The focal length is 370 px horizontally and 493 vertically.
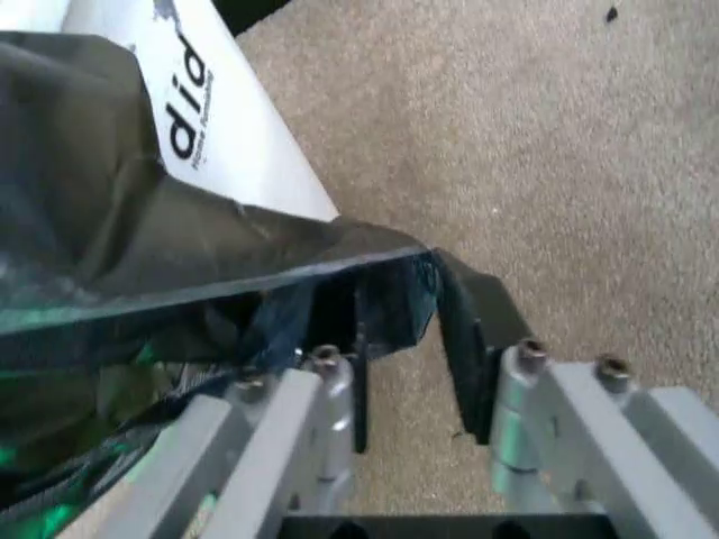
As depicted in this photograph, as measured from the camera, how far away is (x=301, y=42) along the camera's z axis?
467 millimetres

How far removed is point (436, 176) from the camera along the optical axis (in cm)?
33.8

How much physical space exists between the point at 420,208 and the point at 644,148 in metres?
0.172

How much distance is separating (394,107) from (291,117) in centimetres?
13.2

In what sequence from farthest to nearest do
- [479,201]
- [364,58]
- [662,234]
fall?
[364,58]
[479,201]
[662,234]

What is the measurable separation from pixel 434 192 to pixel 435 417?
0.149 meters

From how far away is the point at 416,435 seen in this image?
280 mm

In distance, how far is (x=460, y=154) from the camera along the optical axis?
33.4 cm

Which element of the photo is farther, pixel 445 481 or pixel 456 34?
pixel 456 34

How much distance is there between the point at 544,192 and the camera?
0.963ft

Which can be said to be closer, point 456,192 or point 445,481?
point 445,481

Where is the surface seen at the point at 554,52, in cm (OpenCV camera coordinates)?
(17.8, -14.5, 32.0)

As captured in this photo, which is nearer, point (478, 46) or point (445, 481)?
point (445, 481)

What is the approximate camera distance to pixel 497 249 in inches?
11.66

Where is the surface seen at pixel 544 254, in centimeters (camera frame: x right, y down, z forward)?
(14.7, -1.0, 28.0)

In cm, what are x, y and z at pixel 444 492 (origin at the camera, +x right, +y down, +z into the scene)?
(6.5, 11.9, 26.1)

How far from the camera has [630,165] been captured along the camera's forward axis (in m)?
0.272

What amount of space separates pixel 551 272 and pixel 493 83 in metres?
0.148

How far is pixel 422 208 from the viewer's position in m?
0.335

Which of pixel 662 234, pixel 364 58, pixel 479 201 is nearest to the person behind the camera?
pixel 662 234

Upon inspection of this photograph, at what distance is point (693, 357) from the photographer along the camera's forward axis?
22.7 centimetres

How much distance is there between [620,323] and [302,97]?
0.361 meters

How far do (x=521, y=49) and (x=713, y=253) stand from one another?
19.2cm
